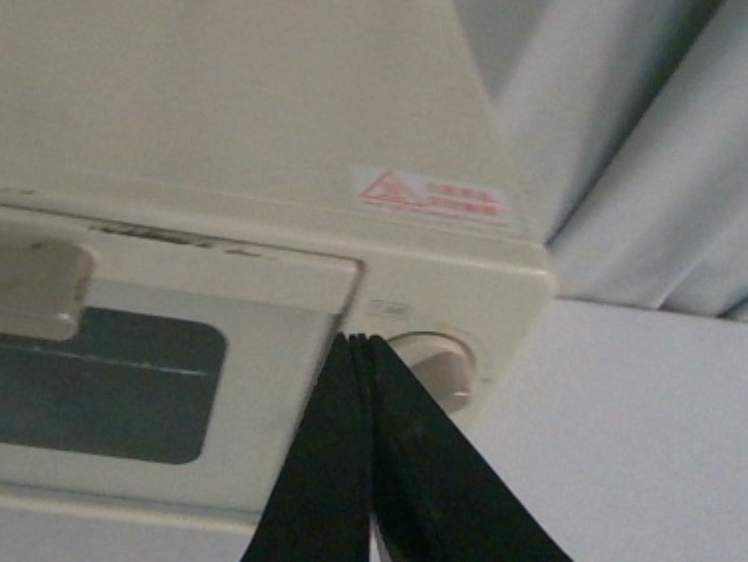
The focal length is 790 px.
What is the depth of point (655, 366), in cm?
52.2
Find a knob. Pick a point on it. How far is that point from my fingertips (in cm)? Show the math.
Where the fingertips would meet: at (325, 352), depth: about 10.0 cm
Knob: at (439, 366), depth: about 26.0 cm
Ahead = object depth - fingertip depth = 26.0 - 10.0 = 16.0 cm
Right of the fingertips: about 5.0 cm
Down from the fingertips: about 4.1 cm
Total distance = sqrt(ahead^2 + right^2 + down^2) = sqrt(16.0^2 + 5.0^2 + 4.1^2) = 17.3 cm
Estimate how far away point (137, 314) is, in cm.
26.2
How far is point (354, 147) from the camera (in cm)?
27.6
